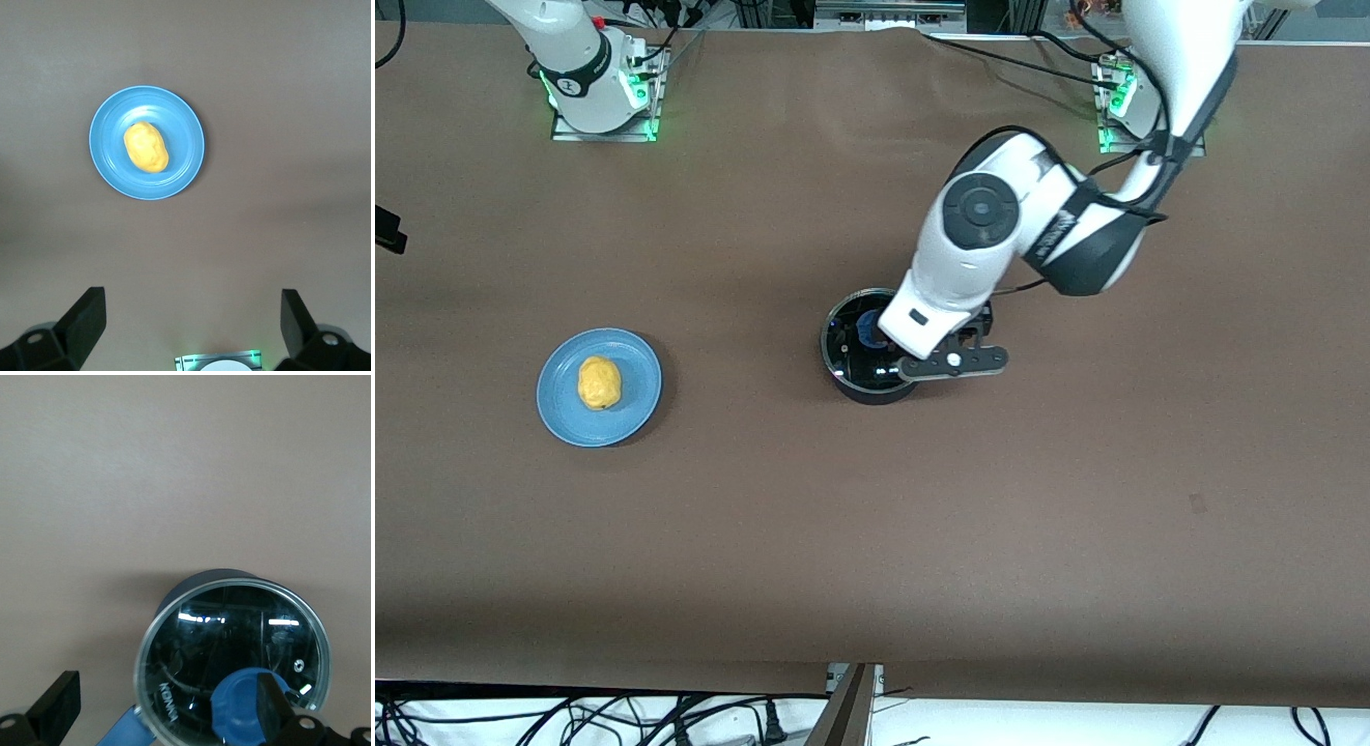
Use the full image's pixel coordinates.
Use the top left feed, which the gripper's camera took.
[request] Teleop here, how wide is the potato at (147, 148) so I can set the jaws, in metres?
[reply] 0.062 m.
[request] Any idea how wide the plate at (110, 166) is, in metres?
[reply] 0.203 m.
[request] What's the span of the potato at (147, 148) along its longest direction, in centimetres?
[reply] 8.9 cm.
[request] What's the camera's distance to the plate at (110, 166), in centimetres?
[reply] 54.0 cm.
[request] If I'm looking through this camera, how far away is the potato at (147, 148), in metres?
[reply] 0.495 m.
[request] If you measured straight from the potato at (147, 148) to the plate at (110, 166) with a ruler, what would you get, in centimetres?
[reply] 9.4 cm.
